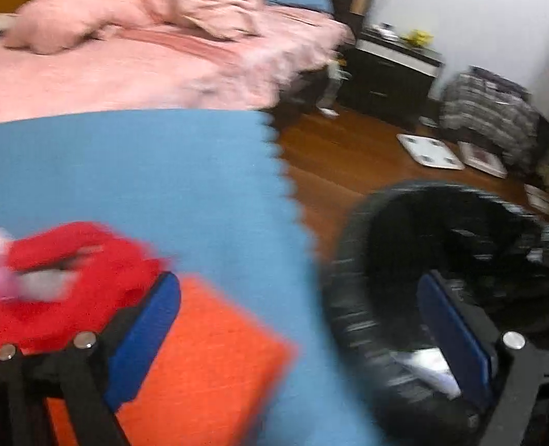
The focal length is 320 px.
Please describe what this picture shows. A blurry view of a bedroom shows two gripper fingers in front of a blue mat with red and orange items, a black-lined container, and a bed with pink bedding.
how far away is the spot at pixel (500, 7) from the pink bed at pixel (144, 60) 2037 millimetres.
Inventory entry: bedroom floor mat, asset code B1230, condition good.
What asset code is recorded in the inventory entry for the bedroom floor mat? B1230
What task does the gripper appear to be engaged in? Possibly tidying up items
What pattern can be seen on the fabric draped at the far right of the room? The fabric has a dark and light checked pattern.
Estimate the distance from the camera to the blue mat at pixel (118, 173). 311 millimetres.
